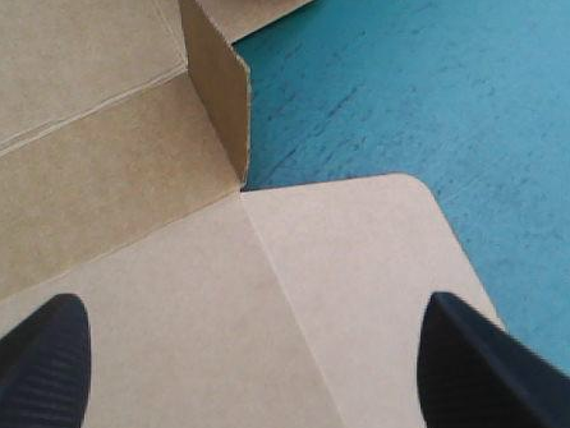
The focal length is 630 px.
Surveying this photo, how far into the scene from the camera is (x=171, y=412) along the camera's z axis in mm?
342

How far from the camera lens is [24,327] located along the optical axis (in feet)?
0.34

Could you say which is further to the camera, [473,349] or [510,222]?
[510,222]

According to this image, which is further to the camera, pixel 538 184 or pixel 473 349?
pixel 538 184

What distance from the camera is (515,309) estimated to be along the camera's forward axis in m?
0.36

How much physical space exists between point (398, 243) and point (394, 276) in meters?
0.02

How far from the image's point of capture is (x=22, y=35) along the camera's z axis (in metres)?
0.41

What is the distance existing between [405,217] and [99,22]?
0.778ft

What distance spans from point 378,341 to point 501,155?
0.428ft

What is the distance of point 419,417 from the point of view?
34.6 cm

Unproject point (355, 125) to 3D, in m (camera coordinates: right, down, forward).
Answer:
(0.043, -0.054, 0.387)

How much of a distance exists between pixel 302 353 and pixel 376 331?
0.04 meters

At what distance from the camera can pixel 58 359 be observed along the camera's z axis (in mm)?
103

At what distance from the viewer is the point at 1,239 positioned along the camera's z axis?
37.2cm

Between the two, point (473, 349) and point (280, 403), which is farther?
point (280, 403)

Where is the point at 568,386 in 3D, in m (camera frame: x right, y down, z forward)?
(0.038, 0.023, 0.091)

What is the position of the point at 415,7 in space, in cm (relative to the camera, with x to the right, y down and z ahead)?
(8.4, -13.3, 40.4)

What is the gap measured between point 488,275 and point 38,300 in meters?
0.25

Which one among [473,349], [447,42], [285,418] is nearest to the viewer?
[473,349]

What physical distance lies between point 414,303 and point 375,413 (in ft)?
0.20

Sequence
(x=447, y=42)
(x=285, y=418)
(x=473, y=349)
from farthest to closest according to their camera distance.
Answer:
(x=447, y=42), (x=285, y=418), (x=473, y=349)

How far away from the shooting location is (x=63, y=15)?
413 millimetres

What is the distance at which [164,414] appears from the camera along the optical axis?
341 millimetres
